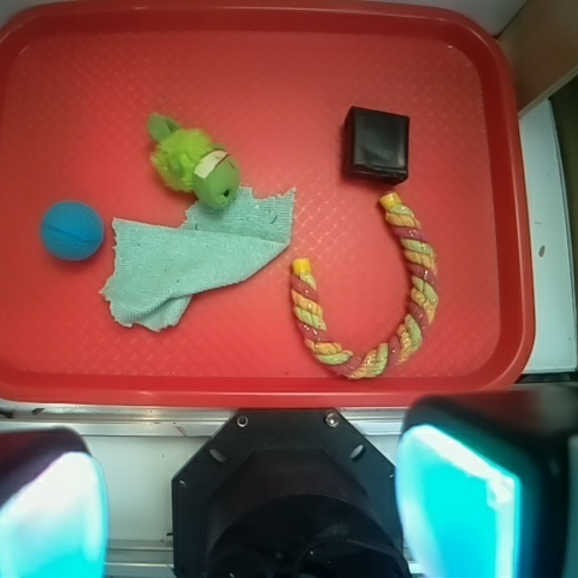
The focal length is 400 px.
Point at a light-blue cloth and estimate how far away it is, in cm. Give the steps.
Location: (200, 255)
Edges: (105, 284), (291, 234)
Size in the image = √((291 - 105)² + (284 - 234)²) = 193 px
Real size ≈ 13.1 cm
Depth = focal length × real size / size in the image = 400 × 13.1 / 193 = 27.2 cm
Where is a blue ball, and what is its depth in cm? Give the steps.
Location: (74, 230)
Edges: (40, 231), (104, 231)
Size in the image = 104 - 40 = 64 px
Real size ≈ 3.9 cm
Depth = focal length × real size / size in the image = 400 × 3.9 / 64 = 24.4 cm
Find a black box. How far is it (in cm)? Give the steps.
Location: (377, 143)
Edges: (375, 180), (378, 111)
Size in the image = √((378 - 375)² + (180 - 111)²) = 69 px
Real size ≈ 4.7 cm
Depth = focal length × real size / size in the image = 400 × 4.7 / 69 = 27.2 cm
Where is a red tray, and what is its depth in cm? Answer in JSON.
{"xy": [252, 49], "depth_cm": 29.0}
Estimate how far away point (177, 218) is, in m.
0.28
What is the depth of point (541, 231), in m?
0.29
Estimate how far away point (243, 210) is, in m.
0.27
